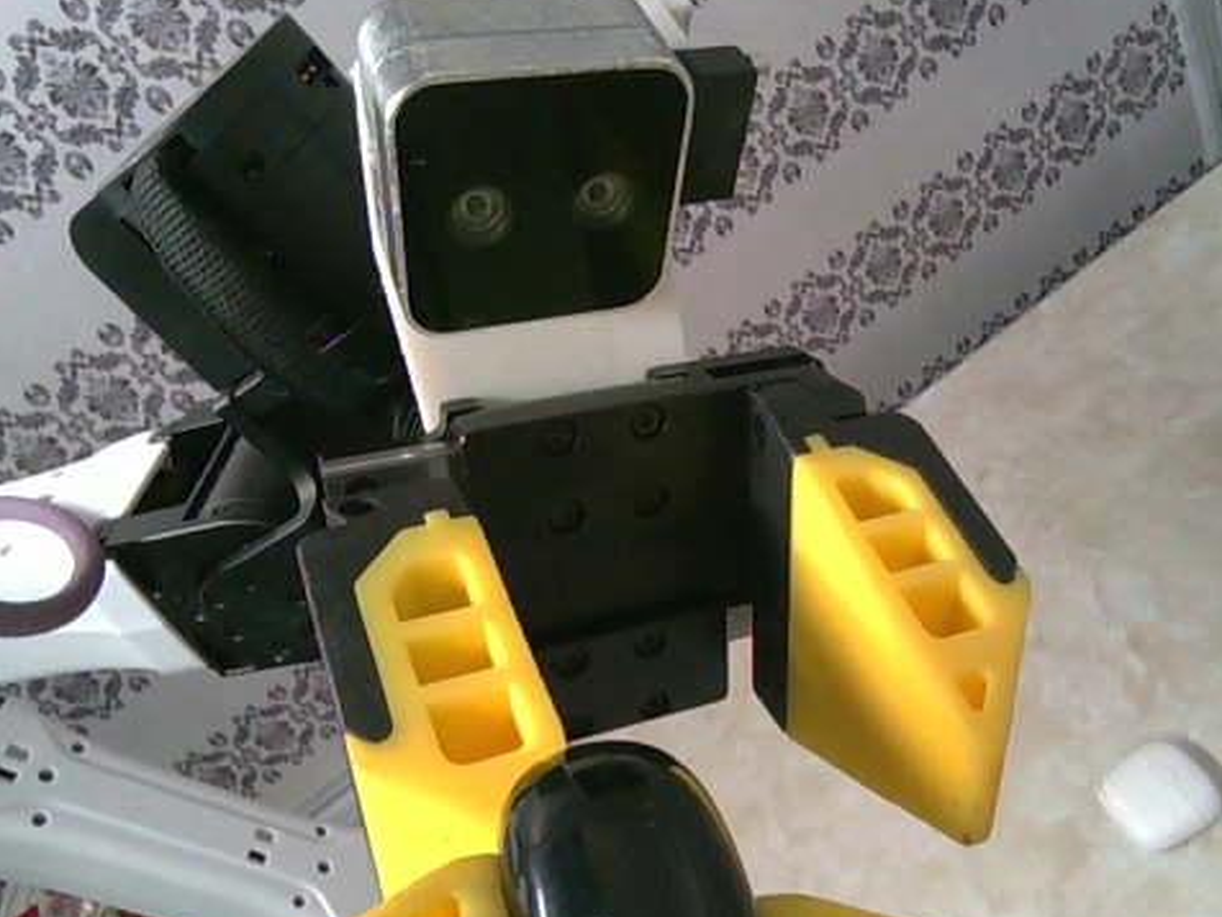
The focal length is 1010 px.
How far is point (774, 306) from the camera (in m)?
0.760
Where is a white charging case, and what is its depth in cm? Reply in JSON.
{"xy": [1161, 792], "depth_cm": 44.6}
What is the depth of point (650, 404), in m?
0.179
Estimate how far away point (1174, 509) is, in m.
0.566
